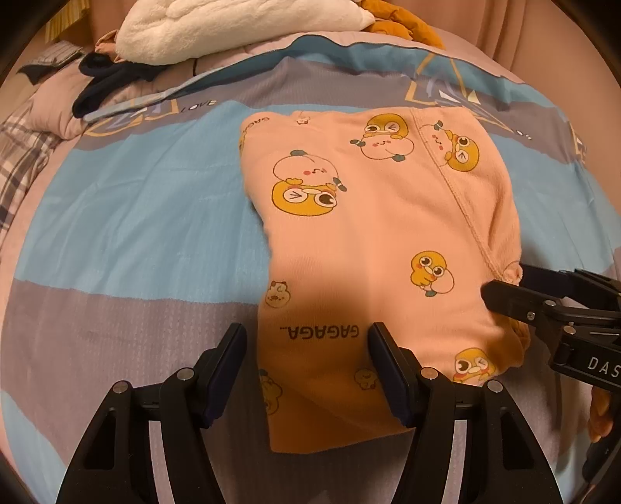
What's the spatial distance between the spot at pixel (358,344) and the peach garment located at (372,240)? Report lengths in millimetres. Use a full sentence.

The straight-line distance between the spot at pixel (358,344) and the peach garment located at (372,240) is 55 mm.

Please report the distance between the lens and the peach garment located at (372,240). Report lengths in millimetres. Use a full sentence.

From where the picture was taken, the peach garment located at (372,240) is about 126 mm away.

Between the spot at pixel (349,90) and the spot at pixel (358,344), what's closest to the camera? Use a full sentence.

From the camera's viewpoint, the closer of the spot at pixel (349,90) and the spot at pixel (358,344) is the spot at pixel (358,344).

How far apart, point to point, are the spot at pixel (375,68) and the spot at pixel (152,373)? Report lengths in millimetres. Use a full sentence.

The distance separating the spot at pixel (375,68) and the spot at pixel (152,373) is roughly 497 mm.

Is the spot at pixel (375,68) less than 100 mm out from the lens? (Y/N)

N.

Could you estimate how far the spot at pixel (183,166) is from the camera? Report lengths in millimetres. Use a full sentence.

The camera sees the spot at pixel (183,166) at a depth of 192 mm.

